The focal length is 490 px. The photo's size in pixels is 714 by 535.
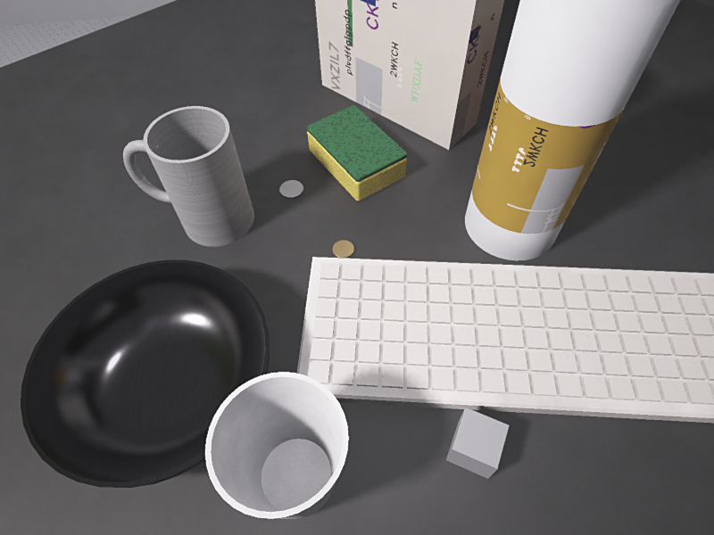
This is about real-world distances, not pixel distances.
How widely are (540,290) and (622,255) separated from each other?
102mm

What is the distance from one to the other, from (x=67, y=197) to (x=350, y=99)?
33.1 cm

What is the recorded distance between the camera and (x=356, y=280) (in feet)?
1.399

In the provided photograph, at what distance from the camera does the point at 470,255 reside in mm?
458

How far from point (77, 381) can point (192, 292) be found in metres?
0.107

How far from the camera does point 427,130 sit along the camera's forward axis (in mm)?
541

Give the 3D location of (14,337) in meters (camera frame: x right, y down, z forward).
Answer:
(-0.291, 0.060, 0.417)

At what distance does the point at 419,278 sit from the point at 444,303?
0.031m

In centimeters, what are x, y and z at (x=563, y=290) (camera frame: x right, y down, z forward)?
(17.7, 1.9, 41.9)

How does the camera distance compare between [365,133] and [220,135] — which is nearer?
[220,135]

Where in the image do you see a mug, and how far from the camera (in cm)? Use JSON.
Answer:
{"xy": [197, 181], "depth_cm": 39.8}

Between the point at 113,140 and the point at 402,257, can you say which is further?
the point at 113,140

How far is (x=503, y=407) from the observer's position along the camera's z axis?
366mm

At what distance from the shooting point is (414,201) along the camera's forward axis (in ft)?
1.633

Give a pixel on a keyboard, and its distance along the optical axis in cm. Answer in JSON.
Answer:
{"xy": [512, 338], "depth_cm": 39.1}

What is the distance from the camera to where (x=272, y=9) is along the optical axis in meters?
0.713

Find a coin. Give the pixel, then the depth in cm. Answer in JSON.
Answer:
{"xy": [343, 249], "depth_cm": 46.2}

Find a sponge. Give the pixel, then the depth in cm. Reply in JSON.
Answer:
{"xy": [357, 152], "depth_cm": 49.1}

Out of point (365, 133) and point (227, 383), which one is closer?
point (227, 383)

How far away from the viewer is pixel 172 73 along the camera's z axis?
0.628 metres

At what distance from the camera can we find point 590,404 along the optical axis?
0.363m
